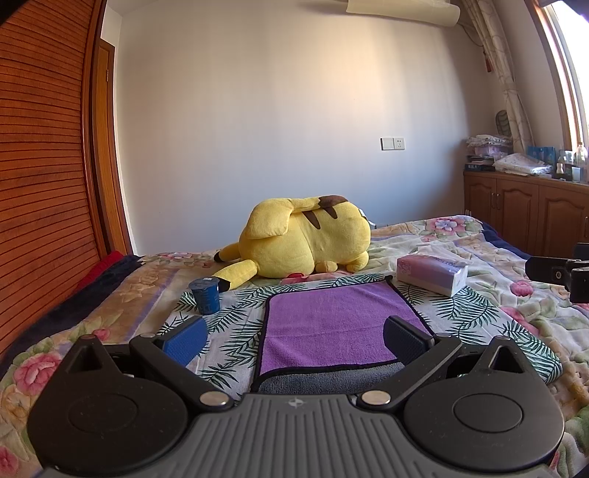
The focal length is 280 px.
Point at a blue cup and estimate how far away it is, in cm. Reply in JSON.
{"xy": [206, 294], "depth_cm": 53.2}
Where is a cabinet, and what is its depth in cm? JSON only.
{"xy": [526, 210], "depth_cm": 109.7}
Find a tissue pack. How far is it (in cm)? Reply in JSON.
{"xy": [431, 274], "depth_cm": 53.2}
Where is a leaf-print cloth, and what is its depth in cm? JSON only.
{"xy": [236, 313], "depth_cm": 54.6}
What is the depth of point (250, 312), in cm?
54.3
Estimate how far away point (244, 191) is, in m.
1.685
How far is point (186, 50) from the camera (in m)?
1.369
